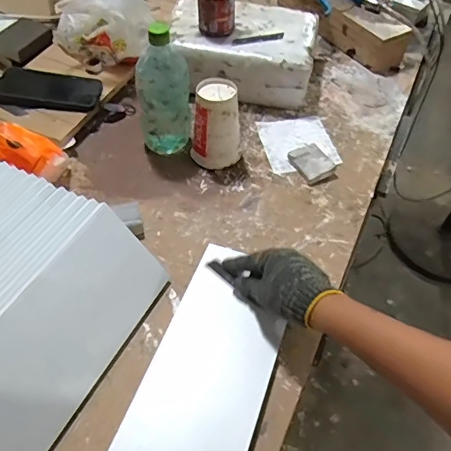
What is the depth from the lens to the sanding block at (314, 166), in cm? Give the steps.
Edge pixels: (298, 147), (325, 179)
Real size parallel to the image plane: about 6.8 cm
Size in the image = sqrt((325 - 298)^2 + (179 - 147)^2) = 42 px
Focal length: about 480 px
Distance = focal length * real size / size in the image = 480 * 6.8 / 42 = 77.7 cm
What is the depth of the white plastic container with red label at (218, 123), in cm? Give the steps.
Edge pixels: (215, 77), (215, 169)
Real size parallel to the image plane: about 14.7 cm
Size in the image = 169 - 77 = 92 px
Distance = focal length * real size / size in the image = 480 * 14.7 / 92 = 76.7 cm
